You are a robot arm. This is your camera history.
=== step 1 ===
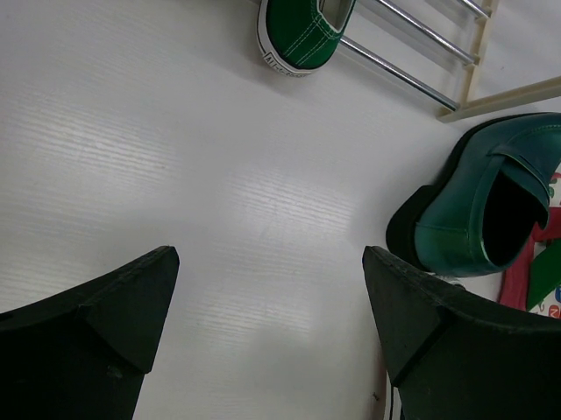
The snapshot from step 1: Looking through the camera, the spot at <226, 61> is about thirty centimetres away.
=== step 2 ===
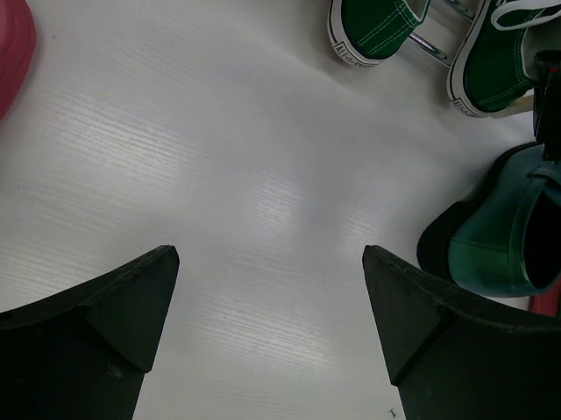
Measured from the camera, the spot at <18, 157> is twenty-four centimetres away.
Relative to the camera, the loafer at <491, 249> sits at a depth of thirty-one centimetres.
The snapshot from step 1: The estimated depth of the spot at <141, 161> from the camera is twenty-eight centimetres.
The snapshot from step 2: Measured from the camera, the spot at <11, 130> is twenty-four centimetres away.
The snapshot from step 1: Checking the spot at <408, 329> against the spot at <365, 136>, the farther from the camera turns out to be the spot at <365, 136>.
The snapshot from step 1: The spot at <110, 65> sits twenty-seven centimetres from the camera.
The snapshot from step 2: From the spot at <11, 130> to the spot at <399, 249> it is thirty-six centimetres.
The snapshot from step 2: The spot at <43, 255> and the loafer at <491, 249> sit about thirty-seven centimetres from each other.
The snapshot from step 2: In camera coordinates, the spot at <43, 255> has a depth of twenty-five centimetres.
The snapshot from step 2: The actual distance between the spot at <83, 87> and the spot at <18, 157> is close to seven centimetres.
